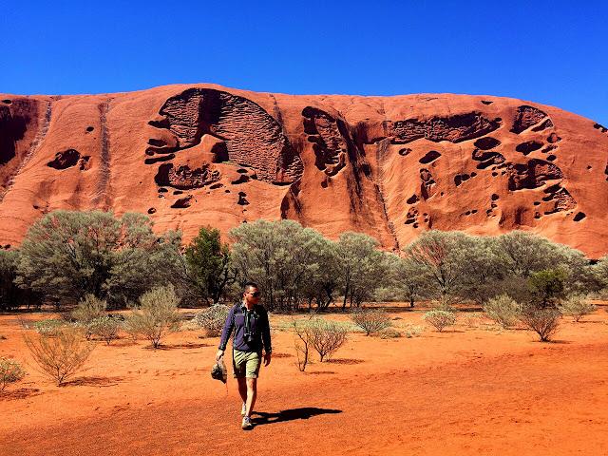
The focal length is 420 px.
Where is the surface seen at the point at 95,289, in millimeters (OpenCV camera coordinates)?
(-11903, 3498, 24000)

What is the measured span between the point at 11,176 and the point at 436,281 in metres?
57.6

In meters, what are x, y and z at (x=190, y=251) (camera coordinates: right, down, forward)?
(-7.53, 1.54, 27.89)

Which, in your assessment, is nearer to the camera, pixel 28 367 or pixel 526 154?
pixel 28 367

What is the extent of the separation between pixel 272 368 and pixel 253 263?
20.1 m

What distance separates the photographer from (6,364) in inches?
317

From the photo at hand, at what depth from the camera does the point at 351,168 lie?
223ft

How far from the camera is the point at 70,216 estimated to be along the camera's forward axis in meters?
25.2

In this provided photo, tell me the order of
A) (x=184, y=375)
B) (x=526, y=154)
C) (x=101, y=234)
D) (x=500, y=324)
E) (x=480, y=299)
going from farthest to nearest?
(x=526, y=154) → (x=480, y=299) → (x=101, y=234) → (x=500, y=324) → (x=184, y=375)

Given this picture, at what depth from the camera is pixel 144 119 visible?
212 feet

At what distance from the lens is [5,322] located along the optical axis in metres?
22.1

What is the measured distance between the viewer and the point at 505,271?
3356cm

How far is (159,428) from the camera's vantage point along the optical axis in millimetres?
5254

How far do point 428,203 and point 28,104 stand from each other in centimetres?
6545

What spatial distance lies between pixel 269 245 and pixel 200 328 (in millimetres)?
11848

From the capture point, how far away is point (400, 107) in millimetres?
78438

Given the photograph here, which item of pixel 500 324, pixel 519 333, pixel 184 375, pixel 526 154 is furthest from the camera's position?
pixel 526 154

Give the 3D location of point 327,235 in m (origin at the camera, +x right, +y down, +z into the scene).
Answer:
(3.17, 0.97, 57.31)

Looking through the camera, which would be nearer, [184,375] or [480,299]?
[184,375]

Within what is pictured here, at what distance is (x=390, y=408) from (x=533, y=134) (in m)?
75.5

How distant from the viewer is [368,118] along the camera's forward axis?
77.1 meters

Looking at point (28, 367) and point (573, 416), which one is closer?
point (573, 416)

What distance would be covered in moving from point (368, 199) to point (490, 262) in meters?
35.1
